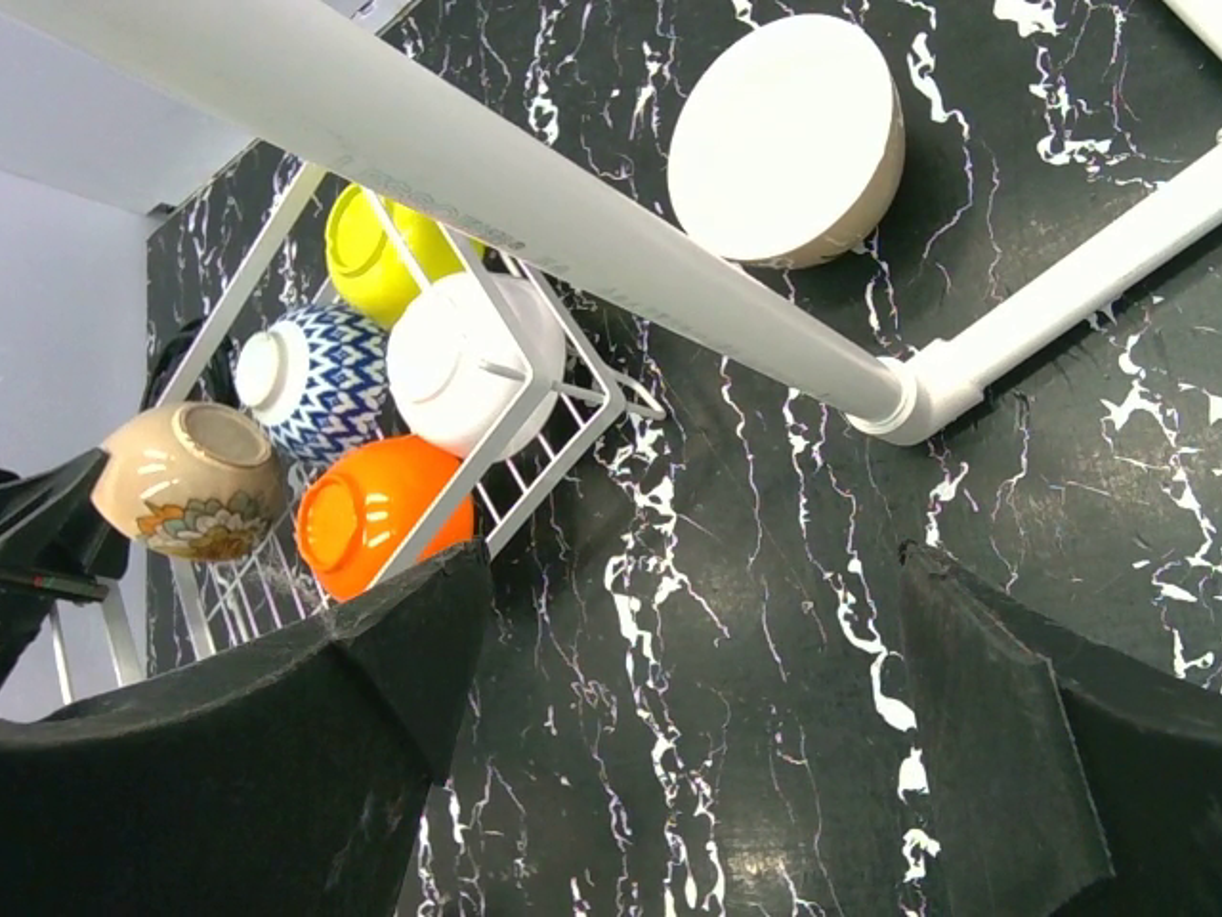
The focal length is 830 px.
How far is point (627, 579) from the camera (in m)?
0.471
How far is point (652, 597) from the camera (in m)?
0.459
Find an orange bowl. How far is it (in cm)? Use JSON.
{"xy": [367, 501], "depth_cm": 45.0}
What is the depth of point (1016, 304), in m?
0.347
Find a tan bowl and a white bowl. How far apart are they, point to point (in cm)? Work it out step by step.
Tan bowl: pixel (186, 495), depth ~ 49.5 cm
White bowl: pixel (787, 138), depth ~ 38.1 cm
Gap in the image plane ~ 39.3 cm
Depth gap = 49.5 - 38.1 = 11.4 cm
Total distance = sqrt(gap in the image plane**2 + depth gap**2) = sqrt(39.3**2 + 11.4**2) = 40.9 cm
